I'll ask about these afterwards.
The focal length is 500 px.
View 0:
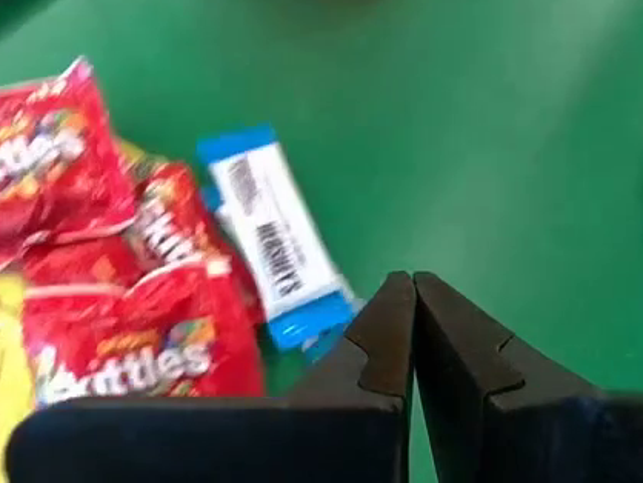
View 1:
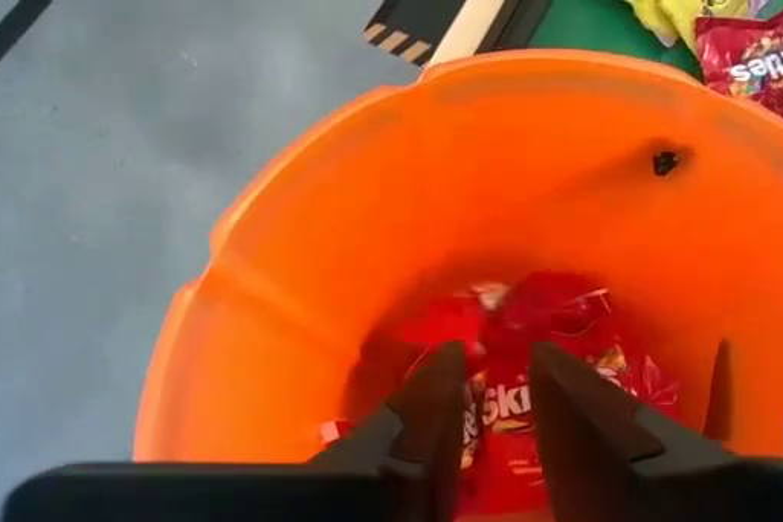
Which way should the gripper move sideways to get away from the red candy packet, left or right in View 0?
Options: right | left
right
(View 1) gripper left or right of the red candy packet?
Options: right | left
left
